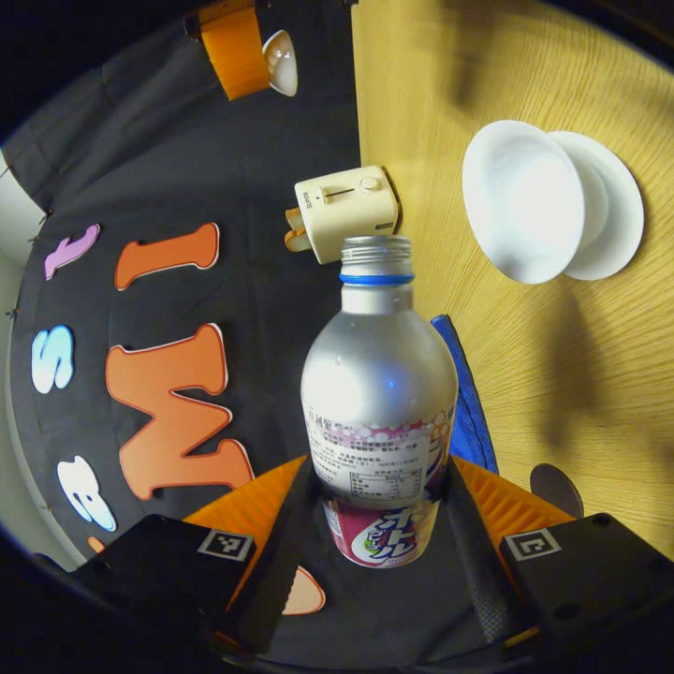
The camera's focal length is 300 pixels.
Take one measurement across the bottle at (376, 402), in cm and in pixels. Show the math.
Real size ≈ 5.3 cm
Edge pixels: (302, 402), (455, 402)
Size in the image = 455 − 302 = 153 px
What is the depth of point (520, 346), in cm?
23.8
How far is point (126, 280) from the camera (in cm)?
47.6
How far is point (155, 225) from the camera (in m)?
0.47
